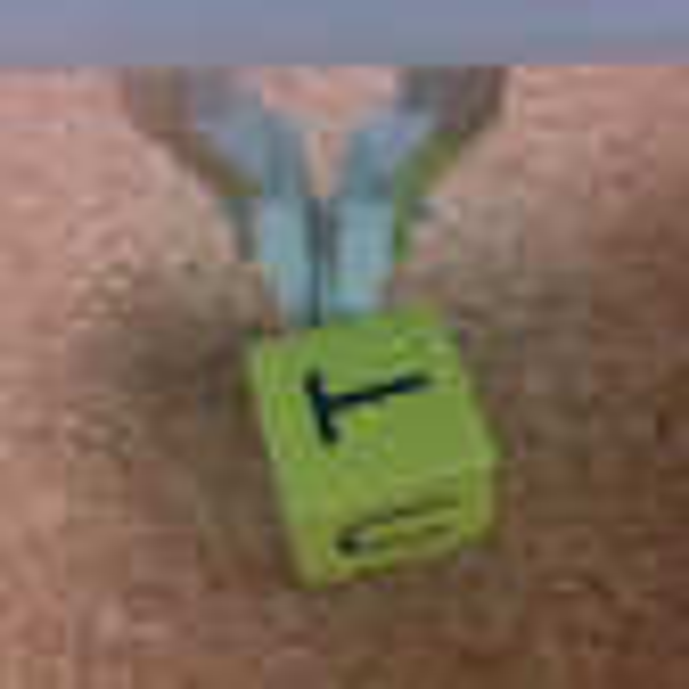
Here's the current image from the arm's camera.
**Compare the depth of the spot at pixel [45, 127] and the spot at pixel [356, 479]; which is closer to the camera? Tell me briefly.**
The spot at pixel [356, 479] is closer.

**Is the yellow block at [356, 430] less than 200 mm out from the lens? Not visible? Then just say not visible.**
yes

